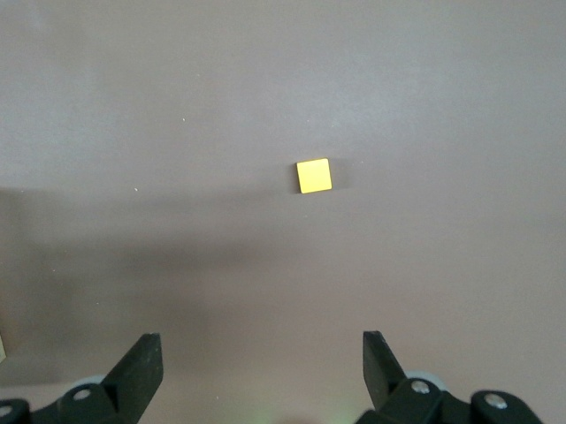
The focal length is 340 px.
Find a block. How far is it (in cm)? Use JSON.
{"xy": [313, 171], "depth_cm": 56.4}
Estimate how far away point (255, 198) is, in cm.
60.4
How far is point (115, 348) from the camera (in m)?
0.67
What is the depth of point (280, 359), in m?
0.67
